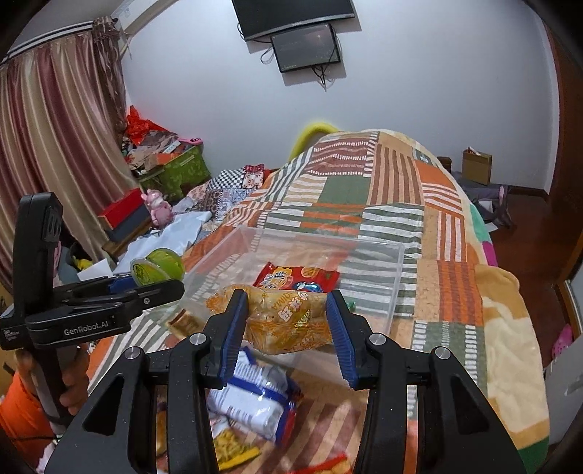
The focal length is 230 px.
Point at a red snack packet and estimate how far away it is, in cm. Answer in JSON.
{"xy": [295, 279], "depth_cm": 30.3}
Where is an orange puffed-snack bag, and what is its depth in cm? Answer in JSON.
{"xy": [288, 321], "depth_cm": 12.5}
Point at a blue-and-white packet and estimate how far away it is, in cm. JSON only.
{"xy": [255, 401], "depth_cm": 16.3}
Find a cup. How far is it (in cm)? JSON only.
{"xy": [157, 270], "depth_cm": 17.9}
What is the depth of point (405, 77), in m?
0.99
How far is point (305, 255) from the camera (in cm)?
39.0
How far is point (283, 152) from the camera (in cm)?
162.5
